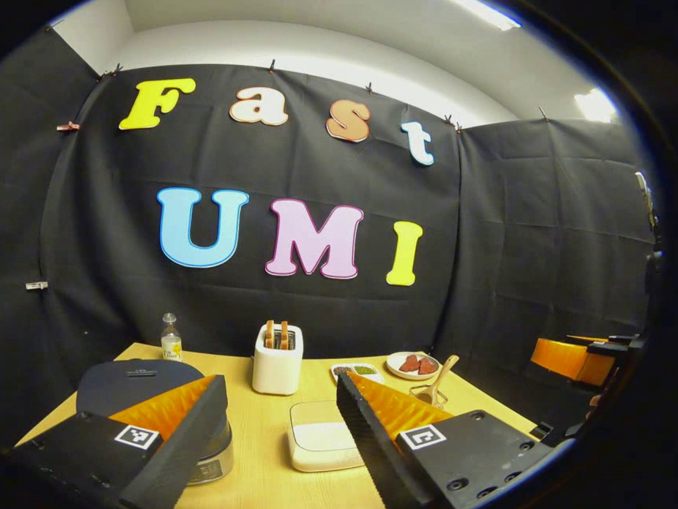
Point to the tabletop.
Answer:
(266,494)

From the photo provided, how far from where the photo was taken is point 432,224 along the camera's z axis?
1.021m

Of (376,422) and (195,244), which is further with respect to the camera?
(195,244)

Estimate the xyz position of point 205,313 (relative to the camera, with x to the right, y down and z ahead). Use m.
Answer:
(-0.449, 0.232, 0.753)

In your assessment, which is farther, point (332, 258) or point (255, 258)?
point (332, 258)

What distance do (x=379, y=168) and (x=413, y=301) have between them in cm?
62.6

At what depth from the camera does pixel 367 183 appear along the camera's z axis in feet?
3.084

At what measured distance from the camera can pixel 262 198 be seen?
2.778 ft

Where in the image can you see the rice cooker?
[148,391]

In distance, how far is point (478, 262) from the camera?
1011mm

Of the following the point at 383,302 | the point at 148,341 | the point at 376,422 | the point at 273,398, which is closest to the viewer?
the point at 376,422

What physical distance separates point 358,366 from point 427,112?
1.352m

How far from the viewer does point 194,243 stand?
0.754 m

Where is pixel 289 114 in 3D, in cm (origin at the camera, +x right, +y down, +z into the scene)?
(-16.4, -64.0, 85.6)

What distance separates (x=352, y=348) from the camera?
0.952 meters

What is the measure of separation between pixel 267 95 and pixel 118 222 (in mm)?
827

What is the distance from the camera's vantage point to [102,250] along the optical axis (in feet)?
1.972

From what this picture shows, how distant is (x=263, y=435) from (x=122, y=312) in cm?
69.9

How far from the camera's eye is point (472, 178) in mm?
1093

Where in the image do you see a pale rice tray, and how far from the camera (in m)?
(323, 445), 0.362 m
